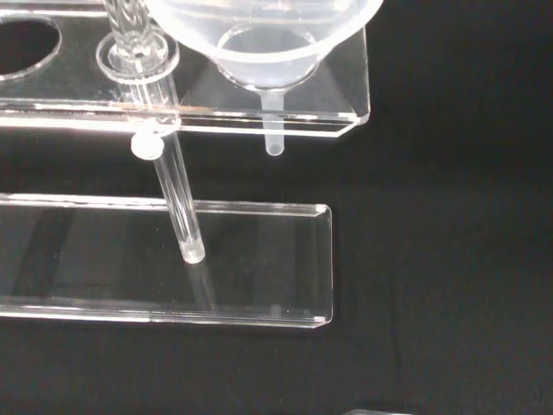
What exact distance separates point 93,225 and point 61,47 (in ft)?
0.638

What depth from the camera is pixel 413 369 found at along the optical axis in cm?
33.8

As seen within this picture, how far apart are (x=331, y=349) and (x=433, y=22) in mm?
369

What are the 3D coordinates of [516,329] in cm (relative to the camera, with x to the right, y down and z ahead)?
(15.7, 8.1, 35.3)

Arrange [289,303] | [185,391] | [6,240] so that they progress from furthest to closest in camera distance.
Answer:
[6,240]
[289,303]
[185,391]

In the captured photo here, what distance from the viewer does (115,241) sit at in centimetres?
39.2

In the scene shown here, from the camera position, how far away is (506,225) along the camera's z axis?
1.318 feet

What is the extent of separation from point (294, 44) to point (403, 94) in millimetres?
286

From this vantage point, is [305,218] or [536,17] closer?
[305,218]

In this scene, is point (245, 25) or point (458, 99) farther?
point (458, 99)

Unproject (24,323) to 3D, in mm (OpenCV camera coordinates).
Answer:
(-170, 77, 356)

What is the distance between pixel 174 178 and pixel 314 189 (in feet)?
0.504

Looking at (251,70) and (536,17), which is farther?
(536,17)

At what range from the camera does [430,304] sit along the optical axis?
36.4 centimetres

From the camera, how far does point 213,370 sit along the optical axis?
33.7 centimetres

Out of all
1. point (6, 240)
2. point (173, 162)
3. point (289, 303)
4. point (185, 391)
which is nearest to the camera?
point (173, 162)

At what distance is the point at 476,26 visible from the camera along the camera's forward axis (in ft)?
1.781

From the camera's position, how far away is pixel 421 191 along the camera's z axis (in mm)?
420

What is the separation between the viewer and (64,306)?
0.362 metres

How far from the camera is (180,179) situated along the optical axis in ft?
0.977

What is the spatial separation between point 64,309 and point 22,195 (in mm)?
110

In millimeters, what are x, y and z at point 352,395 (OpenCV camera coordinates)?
(45, 116, 328)

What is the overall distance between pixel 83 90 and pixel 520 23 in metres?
0.485
